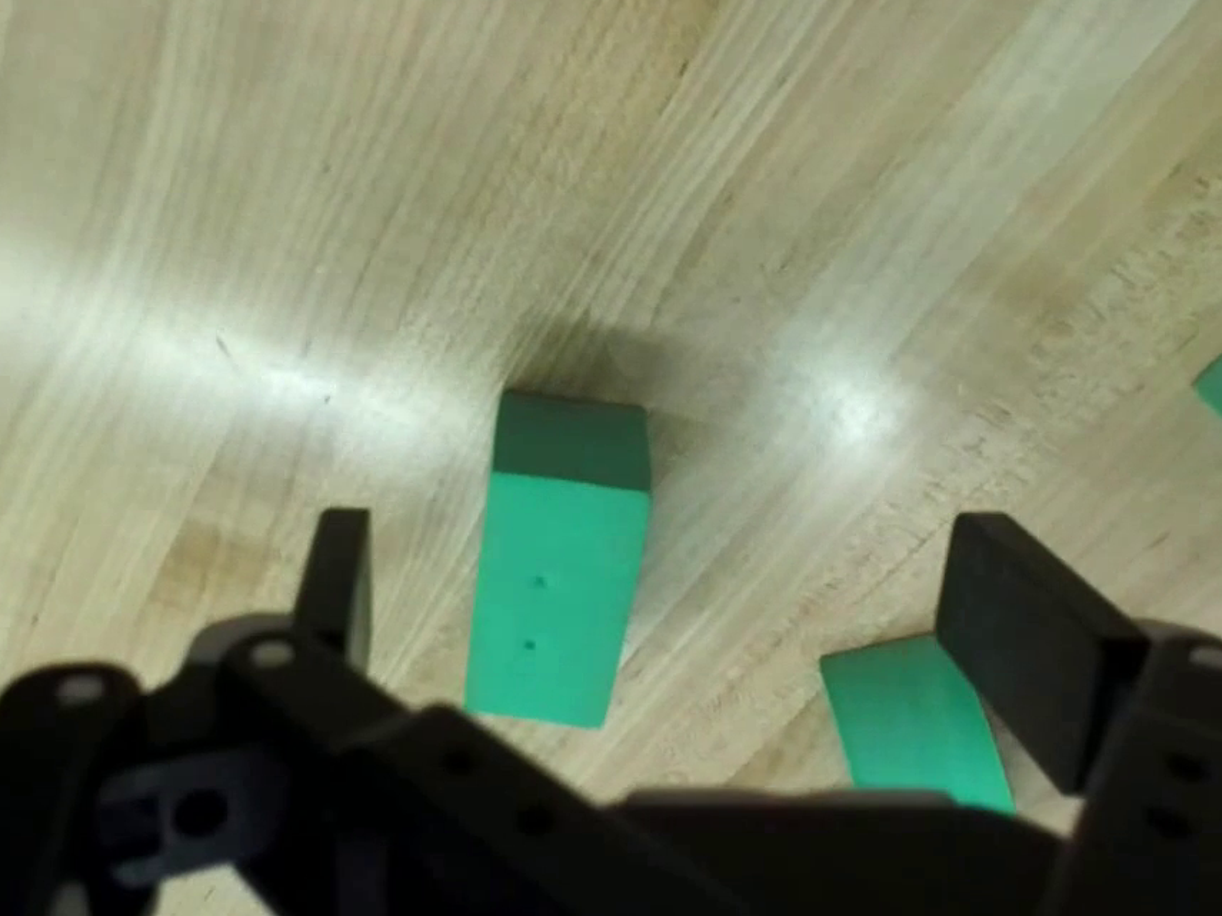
### Determine the physical width of the green block near <572, 459>. Measure in m.
approx. 0.037 metres

### how long is the thing, the green block near <572, 459>
Measure in m.
approx. 0.084 metres

### How far off is the green block near <572, 459> from whoever took this picture (m)?
approx. 0.244 metres

